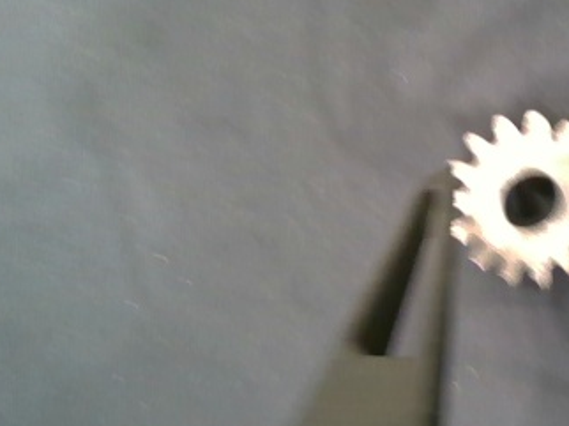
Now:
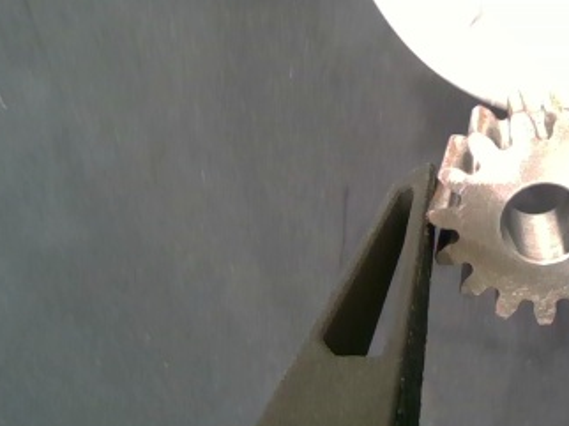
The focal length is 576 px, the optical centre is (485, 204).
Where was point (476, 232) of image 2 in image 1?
moved
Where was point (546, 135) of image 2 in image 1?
moved
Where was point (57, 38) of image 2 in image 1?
out of view
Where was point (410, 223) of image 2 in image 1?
on the gripper
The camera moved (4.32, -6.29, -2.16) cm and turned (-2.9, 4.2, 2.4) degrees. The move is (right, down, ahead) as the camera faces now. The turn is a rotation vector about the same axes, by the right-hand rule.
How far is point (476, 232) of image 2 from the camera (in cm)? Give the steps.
Same point in image 1: it moved, so can't triangulate
Estimated depth ≈ 10.5 cm
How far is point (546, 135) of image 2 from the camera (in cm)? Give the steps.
Same point in image 1: it moved, so can't triangulate
Estimated depth ≈ 10.0 cm
